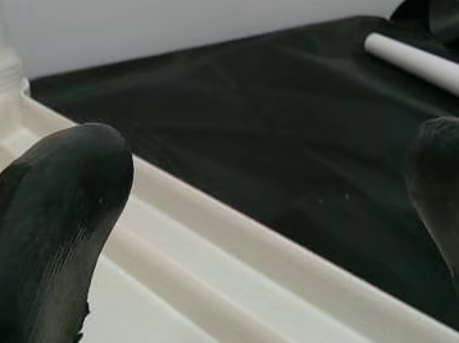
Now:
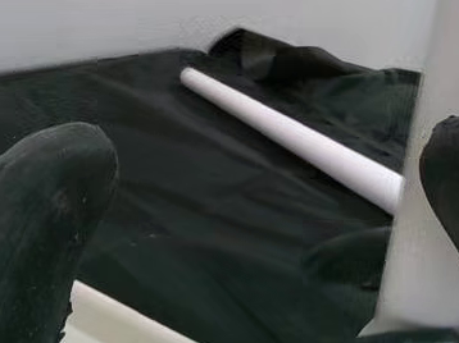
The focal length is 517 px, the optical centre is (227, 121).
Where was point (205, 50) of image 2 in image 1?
[387, 15]
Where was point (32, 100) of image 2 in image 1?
[220, 70]
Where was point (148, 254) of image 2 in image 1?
[342, 213]
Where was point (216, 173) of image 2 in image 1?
[408, 137]
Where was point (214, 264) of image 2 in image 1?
[414, 227]
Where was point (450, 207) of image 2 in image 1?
on the gripper
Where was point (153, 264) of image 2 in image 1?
[348, 223]
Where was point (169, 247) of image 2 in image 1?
[364, 208]
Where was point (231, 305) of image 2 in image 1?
[436, 270]
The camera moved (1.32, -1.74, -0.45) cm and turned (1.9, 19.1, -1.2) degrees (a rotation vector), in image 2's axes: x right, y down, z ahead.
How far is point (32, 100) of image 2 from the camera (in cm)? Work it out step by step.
In image 1: (220, 70)
Lens distortion: small
Corrected for the turn = (220, 70) rotated by (-1.9, -19.1, 1.2) degrees = (41, 83)
Shift in y = 83 − 100 = -17 px
Pixels from centre = 83 − 121 = -38 px
Depth = (focal length × move down − pixels from centre × move ahead) / shift = (517 × (-1.74) − (-38) × (-0.45)) / (-17) = (-899.58 − 17.1) / (-17) = -916.68 / (-17) = 53.9 cm
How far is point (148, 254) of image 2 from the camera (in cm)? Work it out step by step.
In image 1: (342, 213)
Lens distortion: small
Corrected for the turn = (342, 213) rotated by (-1.9, -19.1, 1.2) degrees = (166, 230)
Shift in y = 230 − 254 = -24 px
Pixels from centre = 230 − 121 = 109 px
Depth = (focal length × move down − pixels from centre × move ahead) / shift = (517 × (-1.74) − 109 × (-0.45)) / (-24) = (-899.58 − (-49.05)) / (-24) = -850.53 / (-24) = 35.4 cm
